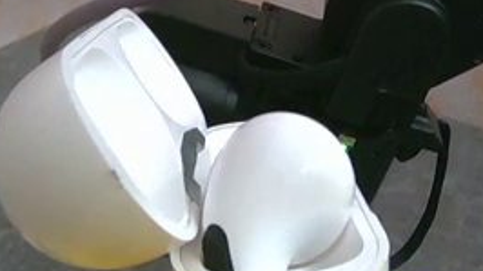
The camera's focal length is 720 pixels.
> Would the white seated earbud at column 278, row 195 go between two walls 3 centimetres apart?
Yes.
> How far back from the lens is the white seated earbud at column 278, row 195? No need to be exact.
That's 7 centimetres.
